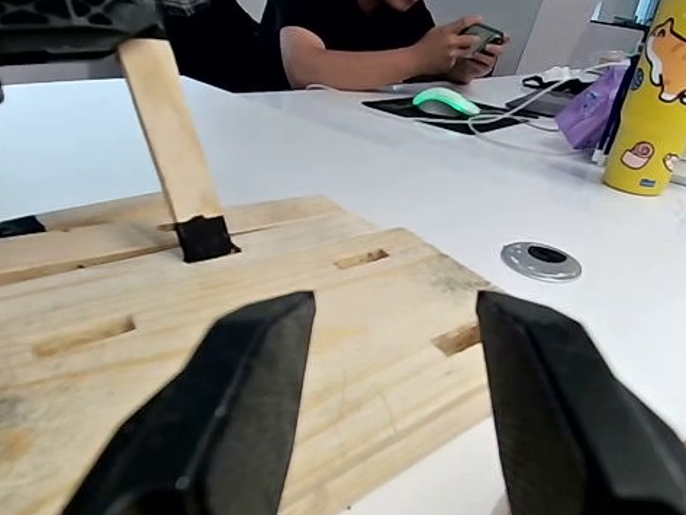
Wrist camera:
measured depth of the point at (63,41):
0.207 meters.
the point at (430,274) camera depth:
0.247 meters.
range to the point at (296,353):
0.090 meters.
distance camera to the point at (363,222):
0.309 meters.
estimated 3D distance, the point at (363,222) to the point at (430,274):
0.079 meters.
